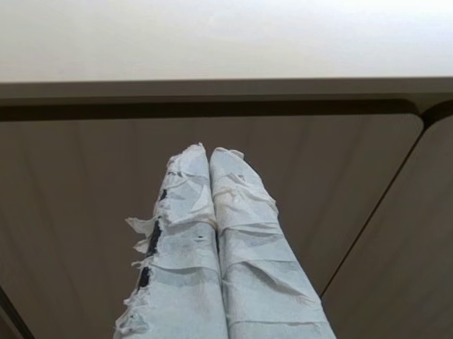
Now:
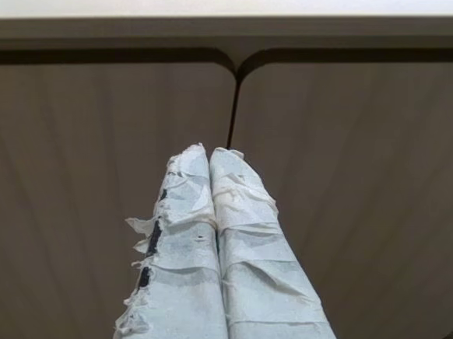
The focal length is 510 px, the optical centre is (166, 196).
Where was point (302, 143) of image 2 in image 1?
out of view
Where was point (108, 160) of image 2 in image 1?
[277, 194]
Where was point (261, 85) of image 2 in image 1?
[440, 131]
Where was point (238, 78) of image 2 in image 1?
[421, 126]
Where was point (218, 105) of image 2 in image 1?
[396, 148]
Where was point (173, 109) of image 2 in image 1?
[355, 151]
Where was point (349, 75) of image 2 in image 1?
out of view
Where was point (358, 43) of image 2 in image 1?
out of view
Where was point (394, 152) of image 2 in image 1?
out of view
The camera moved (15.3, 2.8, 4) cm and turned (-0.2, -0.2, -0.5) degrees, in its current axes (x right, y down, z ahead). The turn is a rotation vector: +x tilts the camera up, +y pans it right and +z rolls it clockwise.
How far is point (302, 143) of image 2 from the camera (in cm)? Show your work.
Match in image 1: out of view, so can't triangulate
Estimated depth: about 41.4 cm
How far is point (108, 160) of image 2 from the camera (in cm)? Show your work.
Match in image 1: (277, 194)
Lens distortion: small
Corrected for the turn = (277, 194) rotated by (0.2, 0.2, 0.5) degrees = (279, 193)
Disparity in x = 279 - 108 = 171 px
Pixels from centre = 279 - 166 = 113 px
Depth = (focal length * move right - pixels from centre * move ahead) / disparity = (510 * 15.3 - 113 * 4) / 171 = (7803 - 452) / 171 = 7351 / 171 = 43.0 cm
